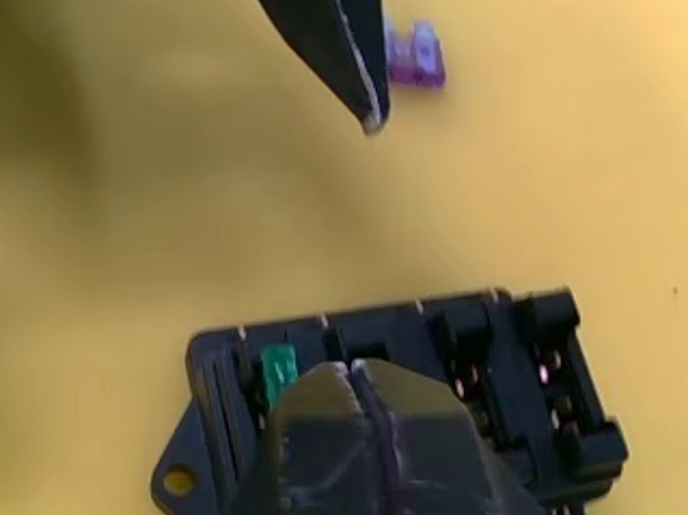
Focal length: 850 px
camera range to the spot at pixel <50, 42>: 0.17 m.
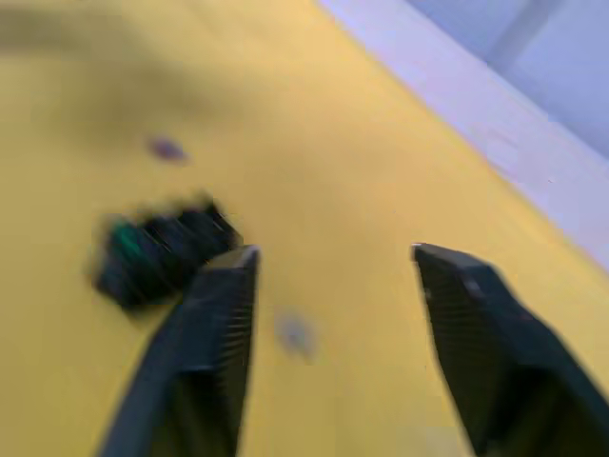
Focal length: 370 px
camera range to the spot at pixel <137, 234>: 0.18 m.
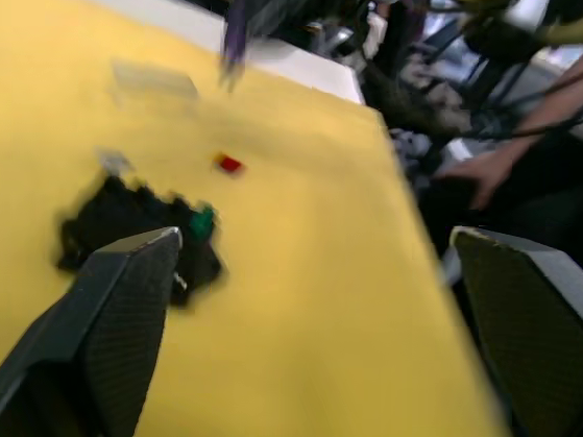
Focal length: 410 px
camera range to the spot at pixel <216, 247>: 0.22 m.
